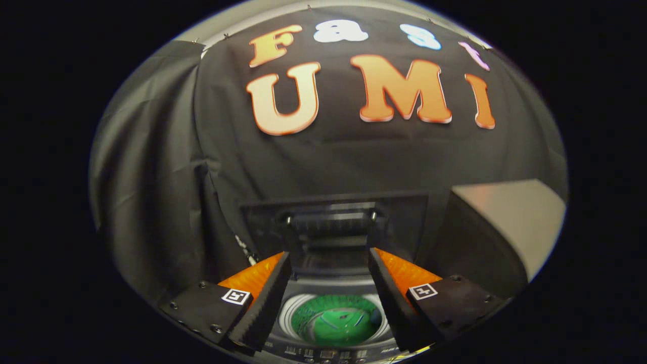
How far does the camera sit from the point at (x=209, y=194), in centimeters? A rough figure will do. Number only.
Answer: 63
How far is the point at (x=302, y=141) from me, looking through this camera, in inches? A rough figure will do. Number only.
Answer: 24
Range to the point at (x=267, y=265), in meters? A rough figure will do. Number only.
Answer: 0.12
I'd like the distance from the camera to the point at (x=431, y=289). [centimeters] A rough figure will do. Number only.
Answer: 6
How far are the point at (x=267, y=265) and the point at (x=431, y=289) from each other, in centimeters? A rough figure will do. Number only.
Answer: 12
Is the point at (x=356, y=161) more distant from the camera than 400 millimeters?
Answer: yes
